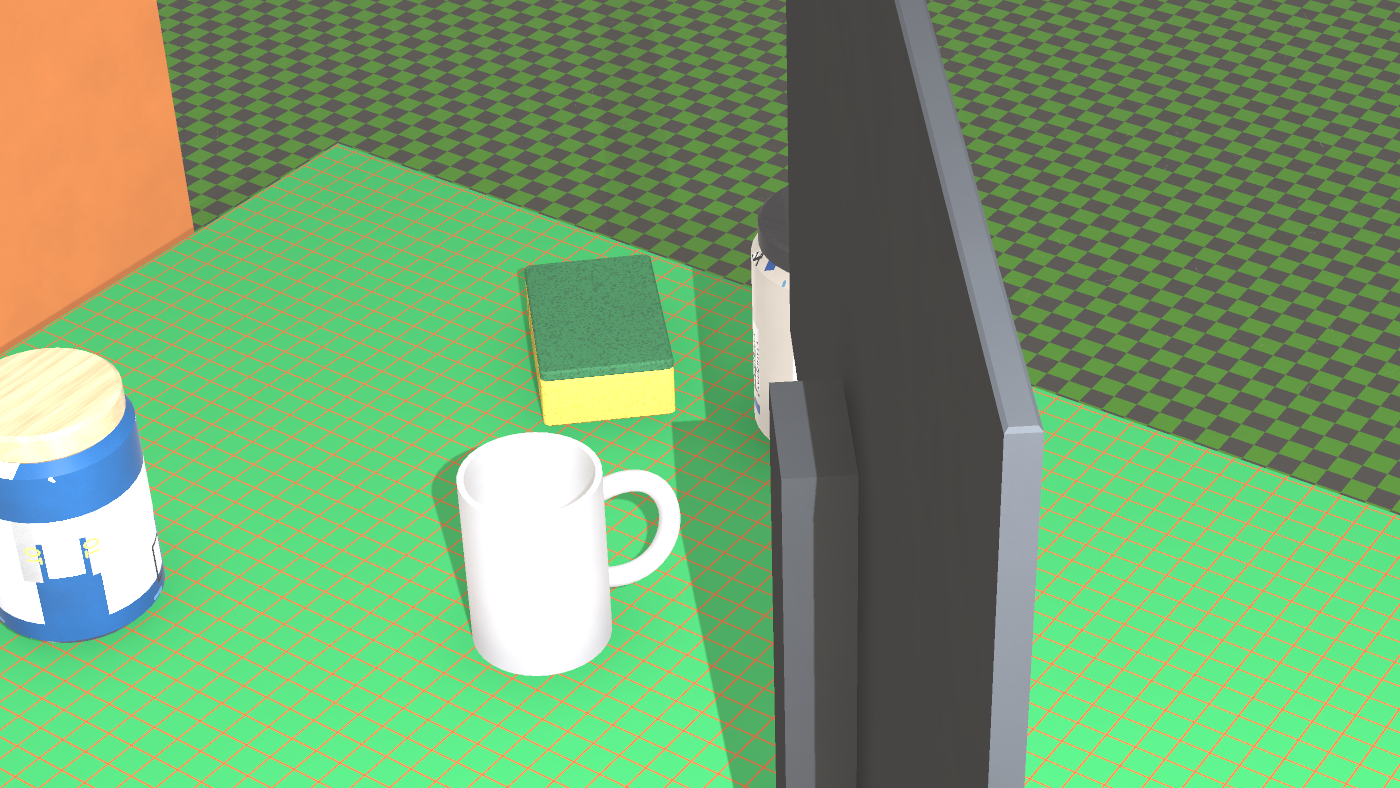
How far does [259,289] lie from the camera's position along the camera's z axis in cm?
147.3

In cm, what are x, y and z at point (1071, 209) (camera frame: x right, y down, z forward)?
(41.9, -20.8, 295.6)

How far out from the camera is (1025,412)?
521mm

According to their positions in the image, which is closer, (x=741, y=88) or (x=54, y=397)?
(x=54, y=397)

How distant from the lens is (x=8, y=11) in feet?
5.13

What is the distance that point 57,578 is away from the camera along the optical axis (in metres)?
1.19

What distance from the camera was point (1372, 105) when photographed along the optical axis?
3132 millimetres

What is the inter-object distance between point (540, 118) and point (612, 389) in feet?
6.10

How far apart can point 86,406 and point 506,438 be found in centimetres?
18.8

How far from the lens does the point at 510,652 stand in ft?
3.90

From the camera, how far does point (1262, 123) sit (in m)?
3.10

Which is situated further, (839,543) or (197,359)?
(197,359)

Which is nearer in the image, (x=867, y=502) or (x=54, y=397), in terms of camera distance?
(x=867, y=502)

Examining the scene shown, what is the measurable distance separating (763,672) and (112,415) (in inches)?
12.43

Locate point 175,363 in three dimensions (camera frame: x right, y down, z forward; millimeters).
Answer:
(-283, -16, 1414)

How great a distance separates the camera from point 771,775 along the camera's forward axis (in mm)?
1136

